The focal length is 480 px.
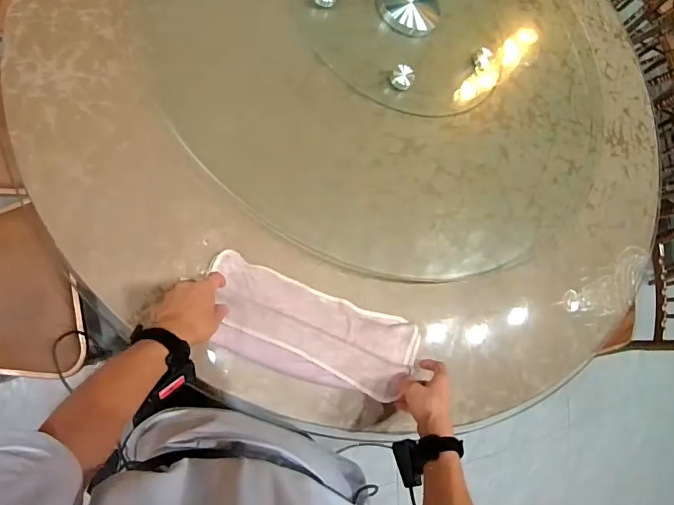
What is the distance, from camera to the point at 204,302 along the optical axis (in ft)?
1.844

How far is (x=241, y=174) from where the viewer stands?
719 millimetres

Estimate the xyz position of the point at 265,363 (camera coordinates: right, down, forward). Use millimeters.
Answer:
(-99, 160, 674)

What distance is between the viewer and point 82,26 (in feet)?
2.224

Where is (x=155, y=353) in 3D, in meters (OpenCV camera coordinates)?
(-0.183, 0.108, 0.462)

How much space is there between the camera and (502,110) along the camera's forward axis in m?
0.933

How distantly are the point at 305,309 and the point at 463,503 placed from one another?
358 mm

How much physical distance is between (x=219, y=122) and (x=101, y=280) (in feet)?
1.012

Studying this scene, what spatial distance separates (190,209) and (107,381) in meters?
0.341

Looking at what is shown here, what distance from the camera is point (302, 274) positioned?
71.9 centimetres

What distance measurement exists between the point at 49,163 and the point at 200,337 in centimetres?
37.8

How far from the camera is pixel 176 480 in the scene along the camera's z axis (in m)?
0.383

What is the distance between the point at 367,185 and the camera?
2.566ft

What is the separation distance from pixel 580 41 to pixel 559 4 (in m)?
0.124

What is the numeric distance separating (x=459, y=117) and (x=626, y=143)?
59.2 cm

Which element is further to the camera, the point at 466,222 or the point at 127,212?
the point at 466,222

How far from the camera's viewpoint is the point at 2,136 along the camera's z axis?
0.606m

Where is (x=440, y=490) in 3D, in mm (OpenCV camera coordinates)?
(130, 285, 517)

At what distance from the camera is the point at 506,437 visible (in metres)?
1.750
